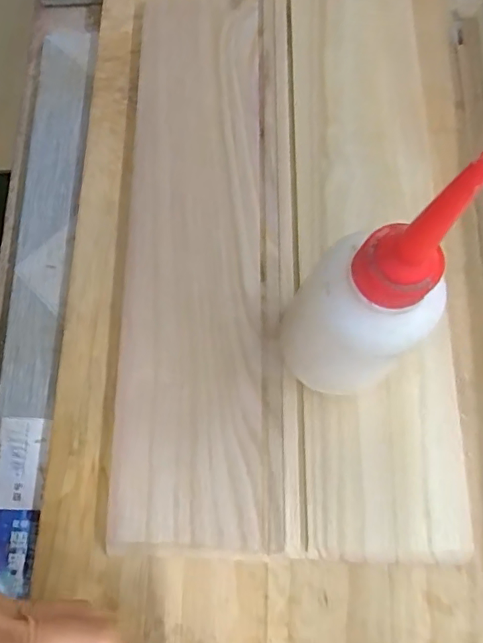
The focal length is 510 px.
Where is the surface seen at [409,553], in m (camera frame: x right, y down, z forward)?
(0.086, 0.121, 0.276)

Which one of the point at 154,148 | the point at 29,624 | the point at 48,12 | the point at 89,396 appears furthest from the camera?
the point at 48,12

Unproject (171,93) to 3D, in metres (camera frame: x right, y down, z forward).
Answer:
(-0.050, -0.160, 0.357)

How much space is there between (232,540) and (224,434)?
0.055 meters

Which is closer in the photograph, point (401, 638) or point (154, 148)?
point (401, 638)

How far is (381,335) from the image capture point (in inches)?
8.31

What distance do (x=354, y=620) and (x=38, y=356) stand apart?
9.03 inches

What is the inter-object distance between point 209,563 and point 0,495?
0.126 metres

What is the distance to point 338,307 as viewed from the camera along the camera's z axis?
212 millimetres

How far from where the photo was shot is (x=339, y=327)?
0.219 metres

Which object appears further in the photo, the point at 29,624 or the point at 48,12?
the point at 48,12

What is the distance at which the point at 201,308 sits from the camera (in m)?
0.309

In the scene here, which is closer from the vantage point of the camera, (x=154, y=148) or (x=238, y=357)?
(x=238, y=357)

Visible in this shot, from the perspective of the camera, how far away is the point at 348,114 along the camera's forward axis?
0.352 metres

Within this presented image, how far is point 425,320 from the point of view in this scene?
206mm

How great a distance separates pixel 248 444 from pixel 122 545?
86 mm

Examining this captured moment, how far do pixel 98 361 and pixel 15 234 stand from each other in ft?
0.386

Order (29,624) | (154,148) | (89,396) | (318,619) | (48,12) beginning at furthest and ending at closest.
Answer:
(48,12)
(154,148)
(89,396)
(318,619)
(29,624)

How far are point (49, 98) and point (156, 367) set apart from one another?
0.230 m

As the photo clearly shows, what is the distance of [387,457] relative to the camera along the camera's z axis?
0.281m

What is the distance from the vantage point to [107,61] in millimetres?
370

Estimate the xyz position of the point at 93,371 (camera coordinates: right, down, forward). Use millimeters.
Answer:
(-90, 30, 298)

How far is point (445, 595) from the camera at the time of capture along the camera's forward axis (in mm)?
273
